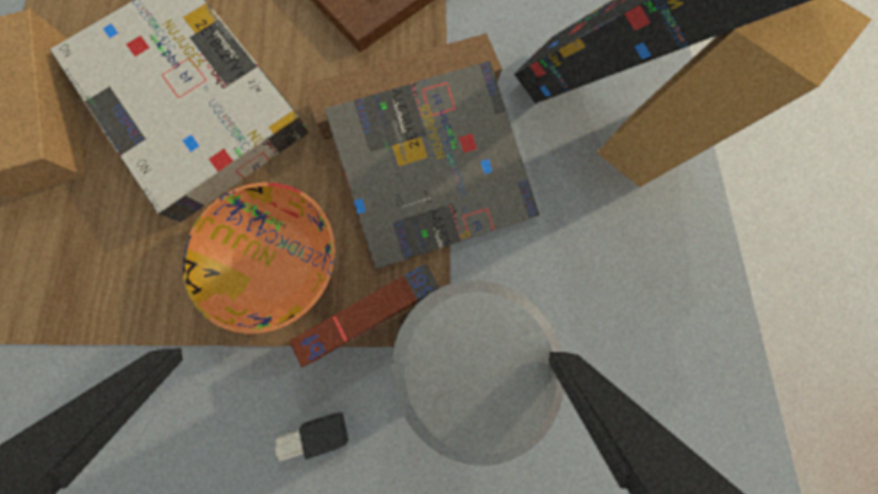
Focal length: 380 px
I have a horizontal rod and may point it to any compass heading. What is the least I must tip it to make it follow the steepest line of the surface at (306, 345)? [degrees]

about 0 deg

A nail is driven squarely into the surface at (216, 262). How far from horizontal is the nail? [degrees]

about 44 deg

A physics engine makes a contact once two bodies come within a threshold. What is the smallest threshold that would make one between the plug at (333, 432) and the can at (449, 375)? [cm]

about 4.9 centimeters

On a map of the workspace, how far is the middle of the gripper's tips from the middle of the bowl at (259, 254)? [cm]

about 9.2 centimeters

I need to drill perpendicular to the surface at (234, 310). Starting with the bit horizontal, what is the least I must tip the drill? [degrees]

about 40 deg

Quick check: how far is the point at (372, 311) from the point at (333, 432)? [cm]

about 7.4 centimeters

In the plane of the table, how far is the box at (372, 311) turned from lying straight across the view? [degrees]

about 30 deg

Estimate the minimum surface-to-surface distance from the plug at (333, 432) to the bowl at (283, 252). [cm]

about 5.9 centimeters

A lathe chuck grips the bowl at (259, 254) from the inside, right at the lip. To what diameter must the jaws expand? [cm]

about 8.6 centimeters

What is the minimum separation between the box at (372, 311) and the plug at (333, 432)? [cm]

about 3.2 centimeters

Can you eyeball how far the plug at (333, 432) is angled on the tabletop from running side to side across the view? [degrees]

about 17 deg

